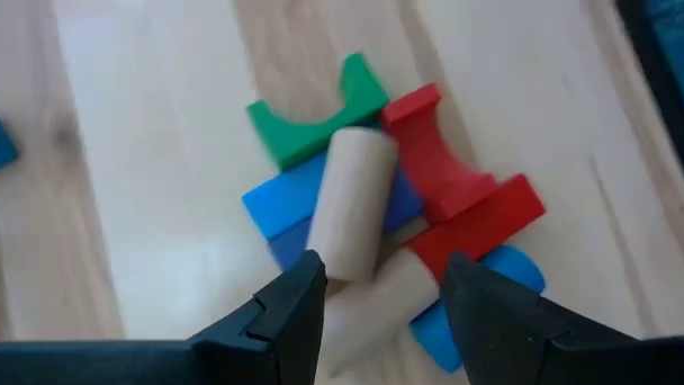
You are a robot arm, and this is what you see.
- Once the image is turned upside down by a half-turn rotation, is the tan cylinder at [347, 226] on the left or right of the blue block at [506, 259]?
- right
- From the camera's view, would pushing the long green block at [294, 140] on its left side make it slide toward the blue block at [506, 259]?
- yes
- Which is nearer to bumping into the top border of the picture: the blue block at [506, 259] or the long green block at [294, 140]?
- the long green block
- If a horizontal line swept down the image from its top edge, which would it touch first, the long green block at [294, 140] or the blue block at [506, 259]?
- the long green block
